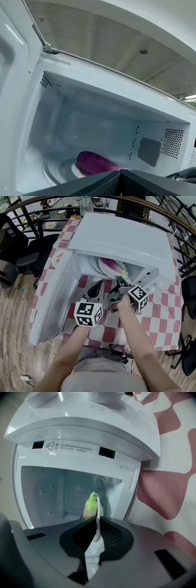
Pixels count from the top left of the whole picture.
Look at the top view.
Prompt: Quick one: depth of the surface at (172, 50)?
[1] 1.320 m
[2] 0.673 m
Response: 1

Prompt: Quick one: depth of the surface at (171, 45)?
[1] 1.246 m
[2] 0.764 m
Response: 1

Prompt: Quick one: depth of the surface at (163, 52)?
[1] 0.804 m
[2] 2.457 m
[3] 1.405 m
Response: 2

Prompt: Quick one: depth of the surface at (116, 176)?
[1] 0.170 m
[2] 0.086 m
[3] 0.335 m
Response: 2

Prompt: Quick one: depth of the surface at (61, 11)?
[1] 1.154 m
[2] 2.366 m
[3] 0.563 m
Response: 2

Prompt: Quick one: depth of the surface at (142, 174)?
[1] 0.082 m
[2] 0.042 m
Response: 1

